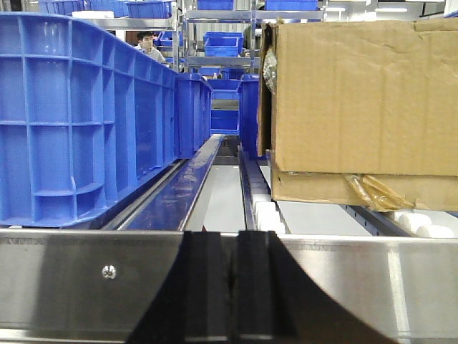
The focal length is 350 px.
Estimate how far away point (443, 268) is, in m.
0.210
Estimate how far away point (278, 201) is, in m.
0.404
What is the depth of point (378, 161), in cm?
37.5
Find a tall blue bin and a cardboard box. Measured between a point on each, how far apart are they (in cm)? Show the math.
Tall blue bin: pixel (248, 89), depth ≈ 70.9 cm
Cardboard box: pixel (363, 104), depth ≈ 37.0 cm
Gap across the image ≈ 13.0 cm
Depth gap = 70.9 − 37.0 = 33.9 cm
Straight-line distance = √(gap across the image² + depth gap²) = √(13.0² + 33.9²) = 36.3 cm
